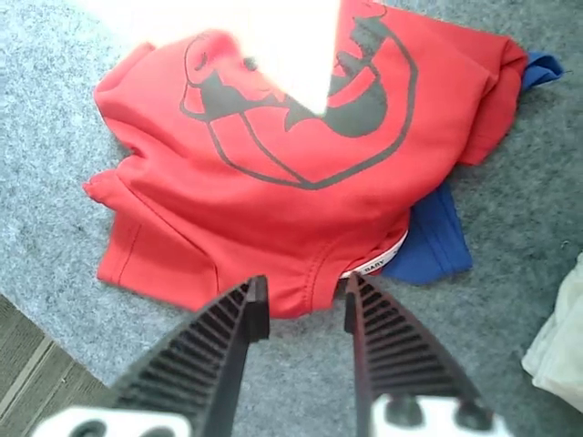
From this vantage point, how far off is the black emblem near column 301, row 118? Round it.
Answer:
22 centimeters
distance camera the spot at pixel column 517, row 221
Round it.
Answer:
25 centimeters
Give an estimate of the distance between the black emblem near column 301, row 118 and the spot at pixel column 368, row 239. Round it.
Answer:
8 centimeters
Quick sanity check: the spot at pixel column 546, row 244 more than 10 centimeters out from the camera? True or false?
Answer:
true
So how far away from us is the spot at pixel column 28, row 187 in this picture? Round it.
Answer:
31 centimeters
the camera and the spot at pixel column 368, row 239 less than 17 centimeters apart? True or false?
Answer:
false
